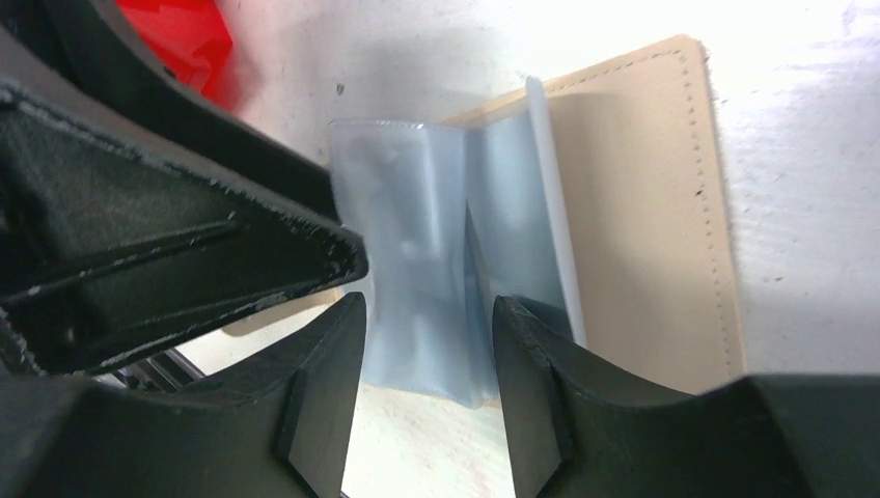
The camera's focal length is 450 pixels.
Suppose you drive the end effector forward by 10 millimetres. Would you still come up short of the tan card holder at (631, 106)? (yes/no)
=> yes
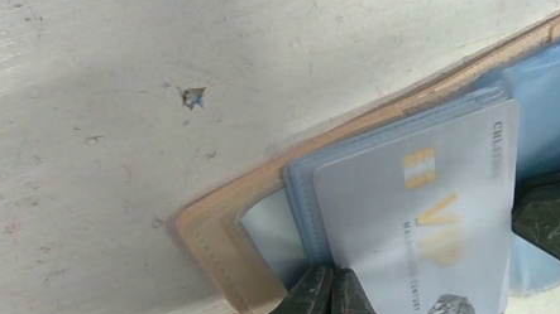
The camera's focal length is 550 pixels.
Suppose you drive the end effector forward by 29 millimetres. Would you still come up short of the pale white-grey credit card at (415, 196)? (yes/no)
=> no
